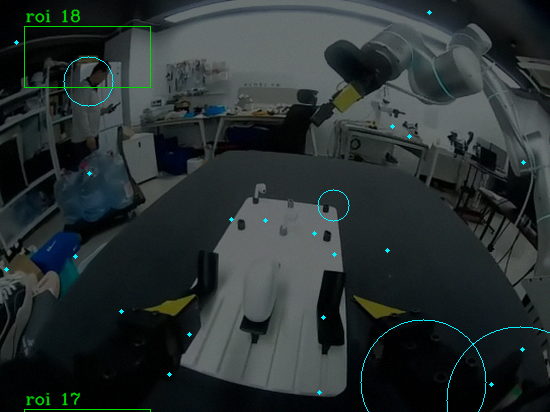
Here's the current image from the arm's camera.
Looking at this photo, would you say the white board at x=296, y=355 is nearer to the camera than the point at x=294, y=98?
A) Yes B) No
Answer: A
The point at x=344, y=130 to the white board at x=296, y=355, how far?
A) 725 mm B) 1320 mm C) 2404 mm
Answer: C
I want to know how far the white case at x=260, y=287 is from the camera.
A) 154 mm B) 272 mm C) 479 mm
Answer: A
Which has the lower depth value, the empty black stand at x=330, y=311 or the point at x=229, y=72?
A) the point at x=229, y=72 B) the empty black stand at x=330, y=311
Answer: B
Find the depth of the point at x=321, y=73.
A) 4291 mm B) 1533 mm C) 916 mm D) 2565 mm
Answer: D
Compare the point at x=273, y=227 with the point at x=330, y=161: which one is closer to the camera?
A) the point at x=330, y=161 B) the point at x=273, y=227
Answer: B
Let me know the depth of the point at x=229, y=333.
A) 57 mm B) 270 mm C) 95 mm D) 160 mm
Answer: D
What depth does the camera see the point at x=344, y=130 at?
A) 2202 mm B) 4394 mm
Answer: A
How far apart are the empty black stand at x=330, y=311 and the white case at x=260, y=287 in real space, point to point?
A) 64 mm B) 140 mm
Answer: A
